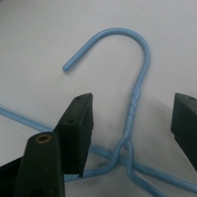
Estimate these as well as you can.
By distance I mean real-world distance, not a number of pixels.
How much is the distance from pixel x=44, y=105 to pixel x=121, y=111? It's about 55 millimeters.
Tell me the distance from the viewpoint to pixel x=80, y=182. Its depth is about 115 millimeters.
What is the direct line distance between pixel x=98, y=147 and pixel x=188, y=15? 118 millimeters or so.
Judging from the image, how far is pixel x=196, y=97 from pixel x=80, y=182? It's about 94 millimeters.
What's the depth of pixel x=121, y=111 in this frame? About 121 millimeters from the camera.
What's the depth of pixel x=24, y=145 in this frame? I'd say 128 millimeters.
